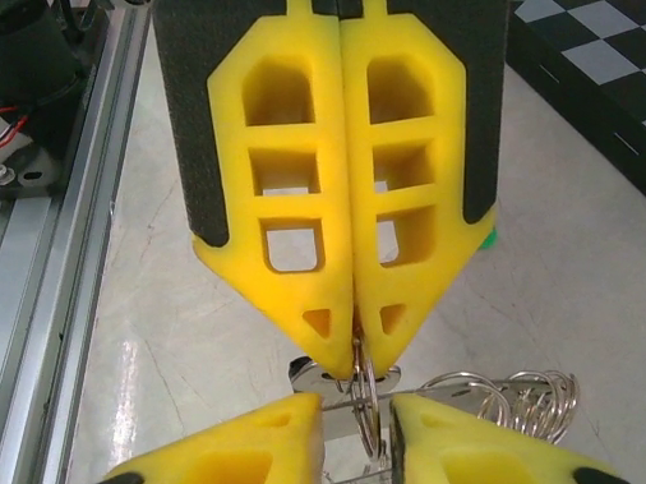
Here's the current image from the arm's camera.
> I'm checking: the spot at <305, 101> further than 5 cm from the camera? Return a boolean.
True
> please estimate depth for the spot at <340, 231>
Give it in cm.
8.3 cm.
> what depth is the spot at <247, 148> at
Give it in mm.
79 mm.
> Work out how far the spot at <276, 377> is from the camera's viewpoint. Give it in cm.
26.0 cm.
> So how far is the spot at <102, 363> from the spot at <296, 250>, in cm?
11.8 cm.
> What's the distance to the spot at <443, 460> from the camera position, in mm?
68 mm.
